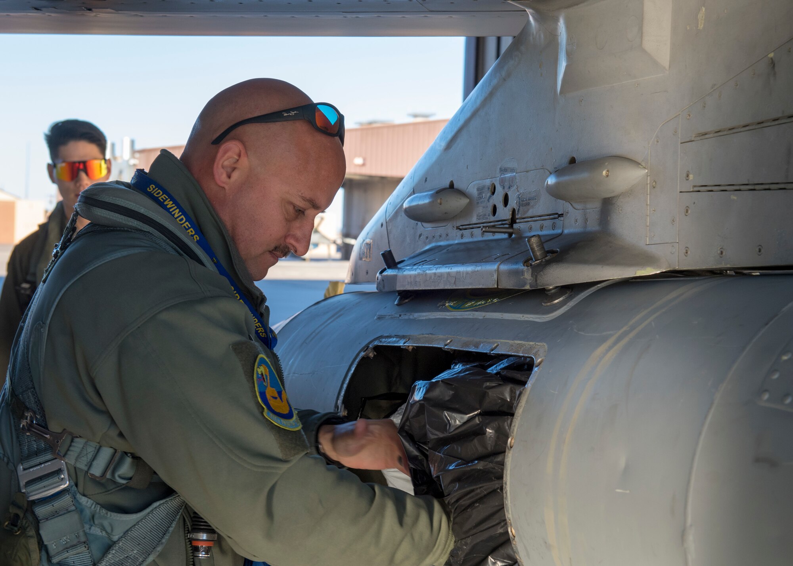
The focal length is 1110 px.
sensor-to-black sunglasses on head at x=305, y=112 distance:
4.6 ft
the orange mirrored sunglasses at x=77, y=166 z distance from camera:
8.1 ft
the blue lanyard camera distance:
4.4 ft
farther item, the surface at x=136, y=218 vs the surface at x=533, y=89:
the surface at x=533, y=89
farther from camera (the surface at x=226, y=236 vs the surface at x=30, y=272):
the surface at x=30, y=272
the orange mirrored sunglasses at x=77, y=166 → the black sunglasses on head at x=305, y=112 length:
4.0 ft
